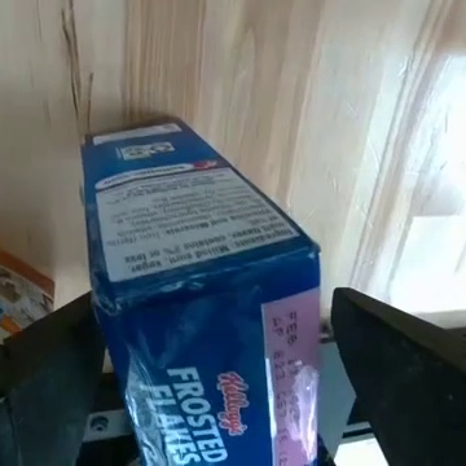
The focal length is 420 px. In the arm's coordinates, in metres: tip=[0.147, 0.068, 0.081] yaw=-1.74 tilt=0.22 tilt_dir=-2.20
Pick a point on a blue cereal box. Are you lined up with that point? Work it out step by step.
Blue cereal box: at (205, 259)
Going straight down, the gripper lands at: (226, 304)
Offset right in the image ≈ -0.012 m
Offset up in the image ≈ 0.026 m
Image right, in the arm's axes = (cos(yaw), sin(yaw)) = (cos(-1.74), sin(-1.74)) = (-0.168, -0.986)
Image up, in the arm's axes = (-sin(yaw), cos(yaw)) = (0.986, -0.168)
Move = offset right * image right + offset up * image up = -0.012 * (-0.168, -0.986) + 0.026 * (0.986, -0.168) = (0.028, 0.007) m
New position = tip + move = (0.147, 0.068) + (0.028, 0.007) = (0.175, 0.075) m
Length of the move = sqrt(0.028^2 + 0.007^2) = 0.029 m
Lined up (within 0.02 m)? 0.029 >= 0.02, so no
